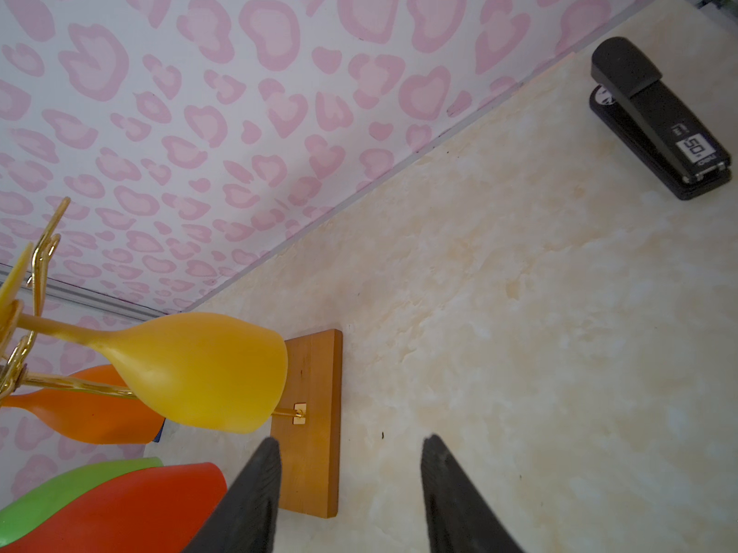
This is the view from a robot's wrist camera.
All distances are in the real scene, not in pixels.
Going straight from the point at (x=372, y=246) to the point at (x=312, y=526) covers 36.0 centimetres.
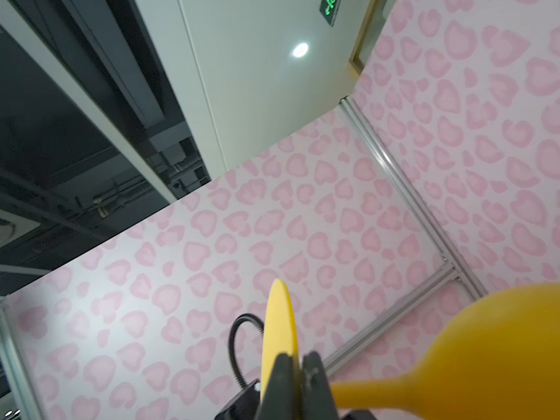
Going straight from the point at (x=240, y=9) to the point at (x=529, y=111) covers 185.3 centimetres.
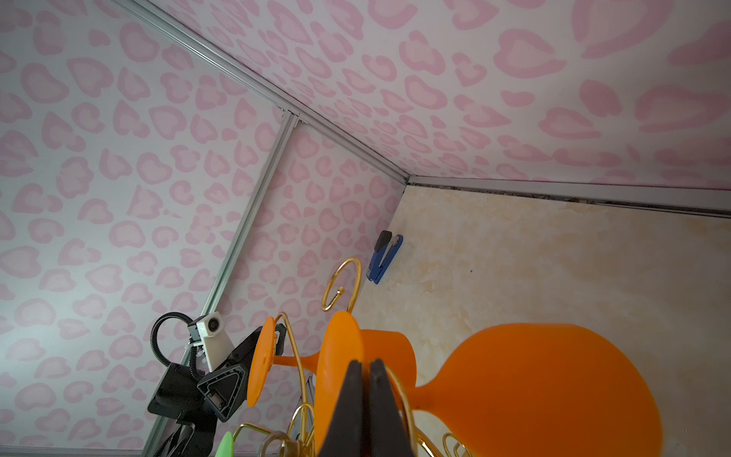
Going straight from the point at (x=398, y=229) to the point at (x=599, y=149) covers 49.6 centimetres.
